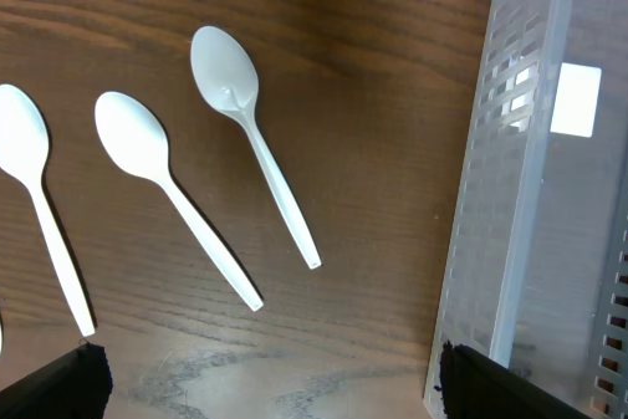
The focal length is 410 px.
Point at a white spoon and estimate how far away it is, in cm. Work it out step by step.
Location: (224, 72)
Endpoints: (201, 28), (320, 265)
Size in the image = √((320 − 201)² + (265 − 28)²) = 265 px
Actual size ≈ 16.9 cm
Distance = focal length × actual size ÷ size in the image = 410 × 16.9 ÷ 265 = 26.1 cm
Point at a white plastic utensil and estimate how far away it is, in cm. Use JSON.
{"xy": [16, 134], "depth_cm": 25.4}
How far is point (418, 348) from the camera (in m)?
0.264
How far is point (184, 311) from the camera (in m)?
0.261
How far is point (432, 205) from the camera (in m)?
0.262
